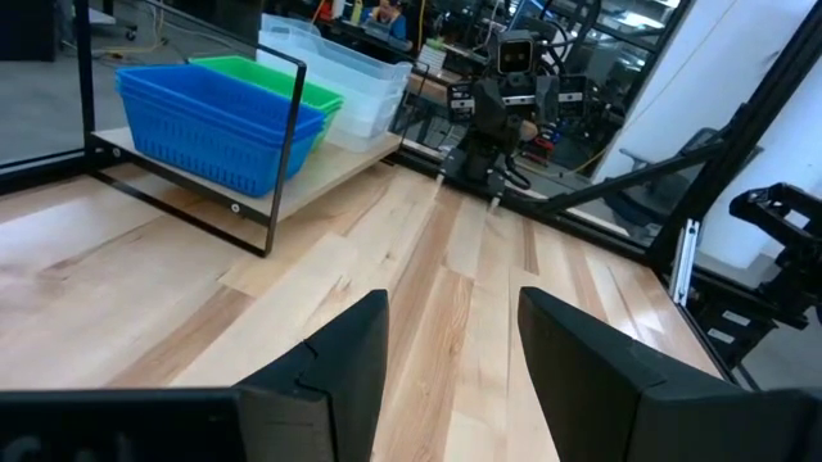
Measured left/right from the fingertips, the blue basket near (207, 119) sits 186 millimetres left.
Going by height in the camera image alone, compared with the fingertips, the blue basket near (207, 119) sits higher.
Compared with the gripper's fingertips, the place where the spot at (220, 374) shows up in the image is lower.
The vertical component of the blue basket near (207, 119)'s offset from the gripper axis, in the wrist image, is 28 millimetres up.
